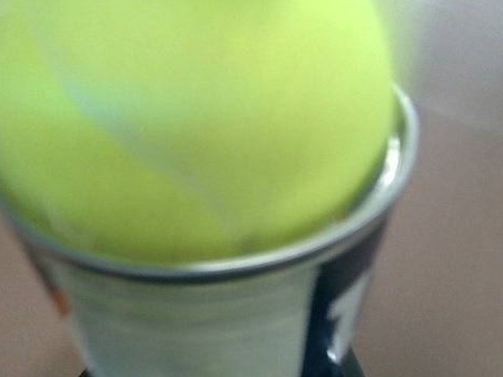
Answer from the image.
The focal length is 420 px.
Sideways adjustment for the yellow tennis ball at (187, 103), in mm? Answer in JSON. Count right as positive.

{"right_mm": -11}

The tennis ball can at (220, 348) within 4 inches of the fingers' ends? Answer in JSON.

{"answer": true}

